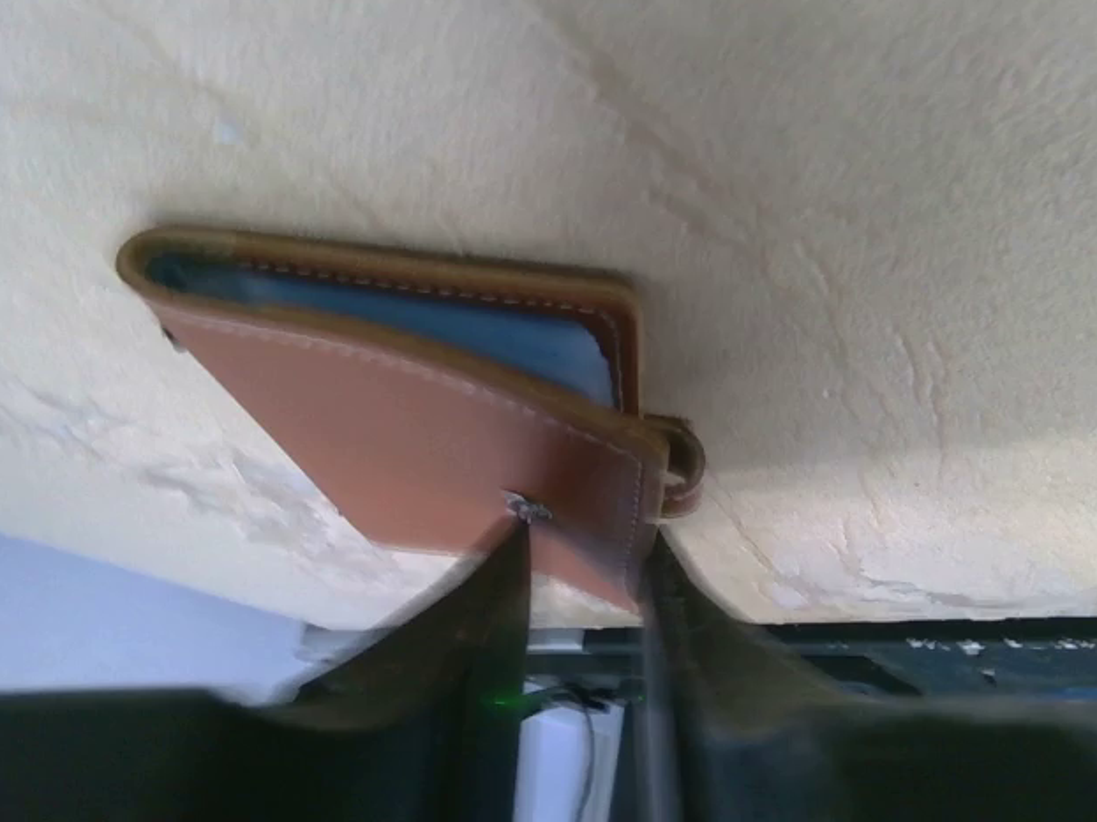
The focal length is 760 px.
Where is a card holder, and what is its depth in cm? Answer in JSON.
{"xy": [432, 373], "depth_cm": 11.1}
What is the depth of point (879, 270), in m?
0.09
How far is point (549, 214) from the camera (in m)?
0.09
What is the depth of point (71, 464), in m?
0.22
